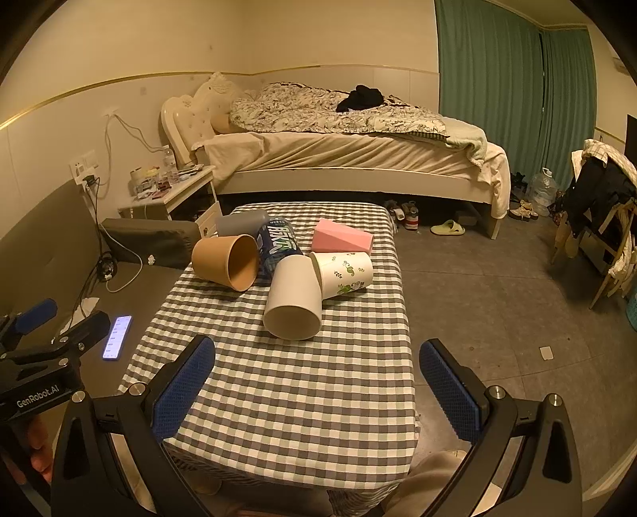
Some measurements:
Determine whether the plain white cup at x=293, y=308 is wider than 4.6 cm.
Yes.
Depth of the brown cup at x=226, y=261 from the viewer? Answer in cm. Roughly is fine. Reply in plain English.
Close to 33 cm.
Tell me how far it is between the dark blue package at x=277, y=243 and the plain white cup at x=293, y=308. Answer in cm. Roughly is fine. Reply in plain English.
The distance is about 13 cm.
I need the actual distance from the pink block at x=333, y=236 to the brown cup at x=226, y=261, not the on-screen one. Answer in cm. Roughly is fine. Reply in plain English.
They're about 17 cm apart.
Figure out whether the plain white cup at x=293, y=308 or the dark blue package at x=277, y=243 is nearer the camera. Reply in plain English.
The plain white cup is nearer.
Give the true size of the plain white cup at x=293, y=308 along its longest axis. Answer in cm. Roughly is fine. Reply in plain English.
I'd put the plain white cup at x=293, y=308 at 11 cm.
